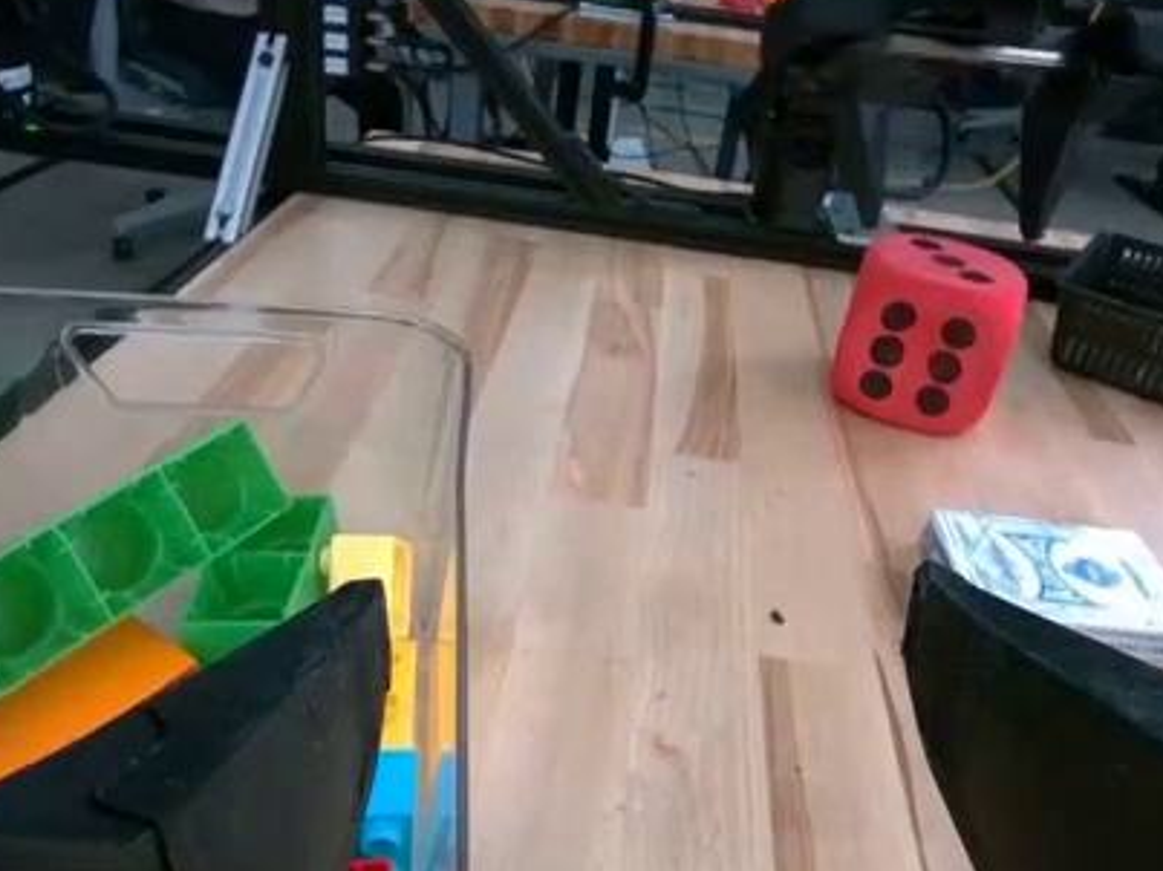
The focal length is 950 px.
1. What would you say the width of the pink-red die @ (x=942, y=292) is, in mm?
~78 mm
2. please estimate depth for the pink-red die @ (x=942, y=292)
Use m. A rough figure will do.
~0.45 m
